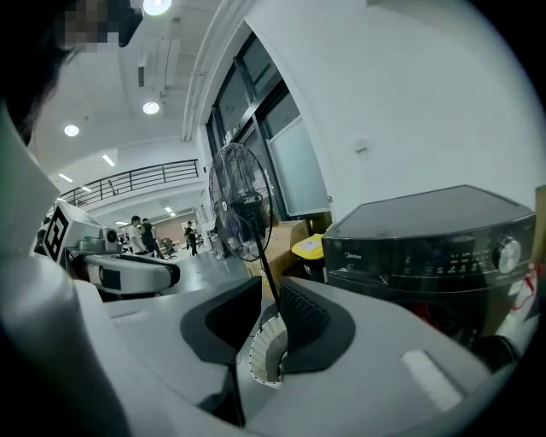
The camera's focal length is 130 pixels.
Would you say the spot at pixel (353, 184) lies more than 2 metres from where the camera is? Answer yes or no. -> No.
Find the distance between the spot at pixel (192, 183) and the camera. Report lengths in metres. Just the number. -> 4.2
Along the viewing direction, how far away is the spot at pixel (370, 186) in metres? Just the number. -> 0.8
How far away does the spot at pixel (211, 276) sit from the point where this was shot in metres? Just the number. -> 2.2
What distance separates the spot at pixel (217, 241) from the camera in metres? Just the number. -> 3.1
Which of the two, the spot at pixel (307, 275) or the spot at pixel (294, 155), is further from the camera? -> spot at pixel (294, 155)
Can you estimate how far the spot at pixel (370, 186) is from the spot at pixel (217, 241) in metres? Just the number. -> 3.3
